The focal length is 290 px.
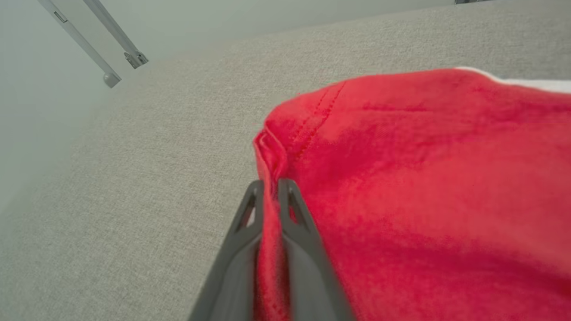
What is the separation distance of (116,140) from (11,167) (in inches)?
26.81

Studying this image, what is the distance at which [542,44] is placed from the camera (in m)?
0.21

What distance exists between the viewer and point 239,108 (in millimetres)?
289

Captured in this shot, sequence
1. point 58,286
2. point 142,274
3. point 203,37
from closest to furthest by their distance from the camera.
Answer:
point 142,274, point 58,286, point 203,37

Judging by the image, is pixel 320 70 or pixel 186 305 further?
pixel 320 70

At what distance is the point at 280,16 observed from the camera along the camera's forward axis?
0.70 m

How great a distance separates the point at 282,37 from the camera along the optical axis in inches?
14.92

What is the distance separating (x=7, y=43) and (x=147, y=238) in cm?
88.9

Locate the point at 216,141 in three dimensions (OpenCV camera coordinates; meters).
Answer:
(-0.064, -0.017, 0.269)

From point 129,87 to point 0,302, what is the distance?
0.34 m

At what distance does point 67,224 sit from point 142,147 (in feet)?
0.36

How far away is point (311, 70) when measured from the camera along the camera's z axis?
11.33 inches

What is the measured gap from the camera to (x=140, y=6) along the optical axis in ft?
2.80

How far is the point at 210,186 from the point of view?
236 millimetres

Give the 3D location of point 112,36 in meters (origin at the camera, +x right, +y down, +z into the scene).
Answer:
(-0.605, -0.437, 0.980)

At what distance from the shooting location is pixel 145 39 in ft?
3.18

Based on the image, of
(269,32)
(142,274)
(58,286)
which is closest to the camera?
(142,274)

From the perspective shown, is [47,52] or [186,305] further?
[47,52]

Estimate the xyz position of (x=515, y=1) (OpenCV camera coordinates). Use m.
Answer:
(0.200, -0.139, 0.266)

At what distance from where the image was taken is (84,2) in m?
0.88

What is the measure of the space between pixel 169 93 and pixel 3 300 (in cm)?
29.2

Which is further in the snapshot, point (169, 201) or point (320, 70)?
point (320, 70)

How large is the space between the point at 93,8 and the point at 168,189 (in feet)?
3.22
